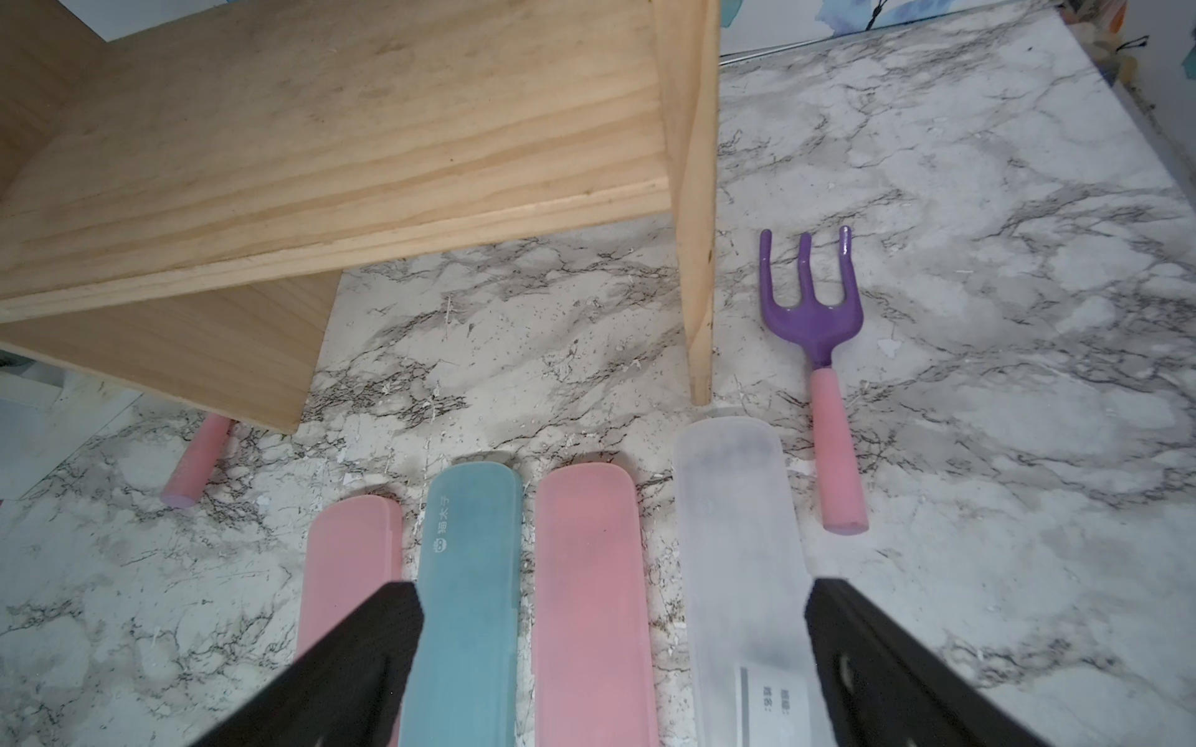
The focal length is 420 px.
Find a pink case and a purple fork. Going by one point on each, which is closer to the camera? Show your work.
Pink case: pixel (592, 649), depth ≈ 27.2 cm
Purple fork: pixel (816, 325), depth ≈ 31.8 cm
Depths: 27.2 < 31.8
Closer to the camera: pink case
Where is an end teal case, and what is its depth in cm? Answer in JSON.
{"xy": [458, 698], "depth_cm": 27.8}
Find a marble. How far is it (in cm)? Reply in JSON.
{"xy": [949, 133], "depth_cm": 36.2}
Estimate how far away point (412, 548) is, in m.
0.336
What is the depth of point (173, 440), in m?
0.433
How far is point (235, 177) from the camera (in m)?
0.197
